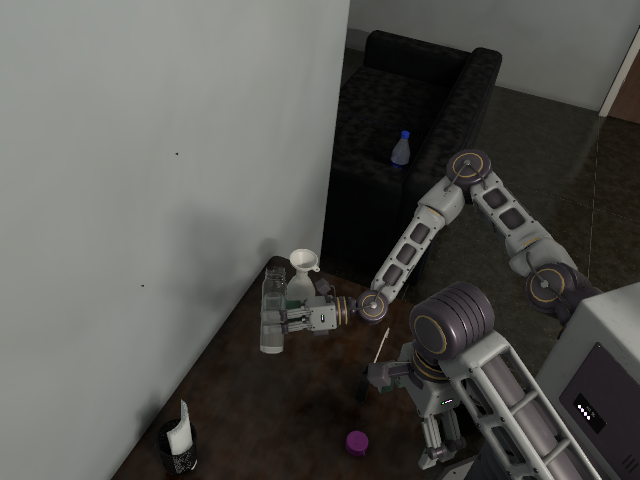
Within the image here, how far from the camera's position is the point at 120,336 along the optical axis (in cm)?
102.4

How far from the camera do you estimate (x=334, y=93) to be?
69.87 inches

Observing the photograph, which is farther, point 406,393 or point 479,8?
point 479,8

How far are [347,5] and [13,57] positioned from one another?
1.186m

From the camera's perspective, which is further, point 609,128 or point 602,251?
point 609,128

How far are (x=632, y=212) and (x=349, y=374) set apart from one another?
8.273 ft

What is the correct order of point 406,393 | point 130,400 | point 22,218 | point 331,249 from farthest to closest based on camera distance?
1. point 331,249
2. point 406,393
3. point 130,400
4. point 22,218

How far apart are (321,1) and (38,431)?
1150 mm

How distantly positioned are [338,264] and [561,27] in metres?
2.520

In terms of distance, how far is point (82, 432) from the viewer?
1.008 metres

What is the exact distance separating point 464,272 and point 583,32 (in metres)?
2.213

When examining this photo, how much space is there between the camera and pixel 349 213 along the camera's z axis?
94.98 inches

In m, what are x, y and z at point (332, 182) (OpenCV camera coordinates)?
(0.053, -0.243, 2.345)

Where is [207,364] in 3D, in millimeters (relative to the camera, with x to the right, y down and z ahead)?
(-283, 313, 1395)

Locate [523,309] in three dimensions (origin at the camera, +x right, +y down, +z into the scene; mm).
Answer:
(937, 320, 2556)

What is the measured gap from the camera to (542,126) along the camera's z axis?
383.9 centimetres

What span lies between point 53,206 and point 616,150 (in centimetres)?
378.5

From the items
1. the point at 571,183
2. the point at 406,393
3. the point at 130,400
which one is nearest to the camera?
the point at 130,400

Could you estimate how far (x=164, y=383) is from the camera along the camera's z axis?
4.179 ft

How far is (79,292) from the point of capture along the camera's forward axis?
0.865 metres

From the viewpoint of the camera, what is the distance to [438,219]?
4.223ft

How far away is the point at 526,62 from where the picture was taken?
159.92 inches
